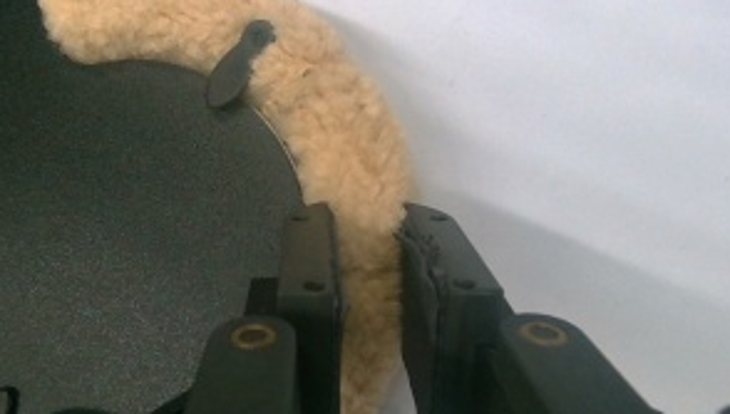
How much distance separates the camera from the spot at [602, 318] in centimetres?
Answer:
Looks like 12.2 cm.
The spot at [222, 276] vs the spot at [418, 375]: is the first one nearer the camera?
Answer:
No
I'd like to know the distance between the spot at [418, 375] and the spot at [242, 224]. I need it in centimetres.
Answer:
Best guess: 4.8 cm.
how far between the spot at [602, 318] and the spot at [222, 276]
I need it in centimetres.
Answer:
roughly 8.2 cm
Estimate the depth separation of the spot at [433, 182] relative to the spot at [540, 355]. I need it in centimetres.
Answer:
Something like 6.3 cm.
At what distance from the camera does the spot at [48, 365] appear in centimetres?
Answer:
Somewhere near 11.6 cm.
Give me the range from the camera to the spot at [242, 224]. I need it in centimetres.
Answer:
Somewhere near 11.1 cm.
